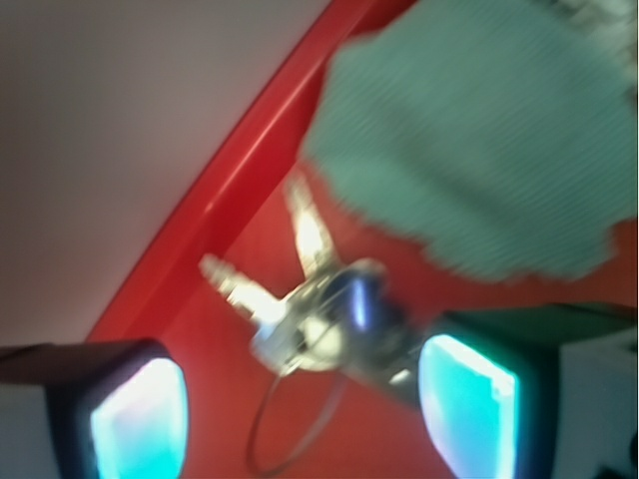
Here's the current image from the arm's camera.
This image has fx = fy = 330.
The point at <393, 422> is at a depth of 10.7 cm.
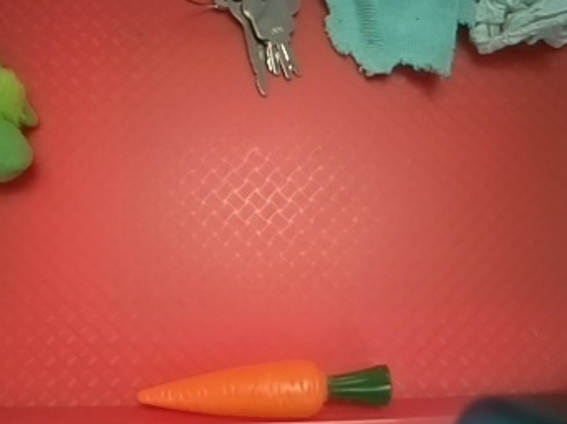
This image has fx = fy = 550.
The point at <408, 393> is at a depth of 27.4 cm.
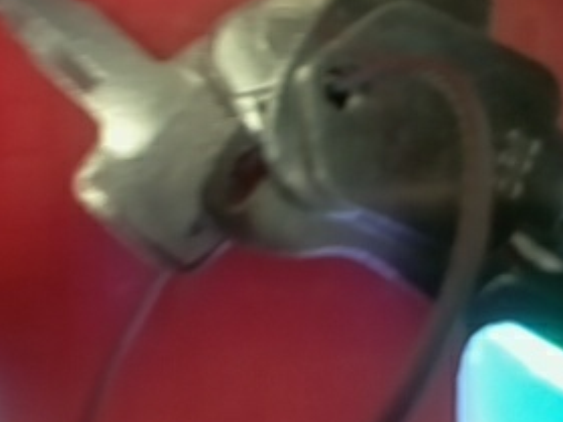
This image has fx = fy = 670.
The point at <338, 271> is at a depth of 8.0 cm.
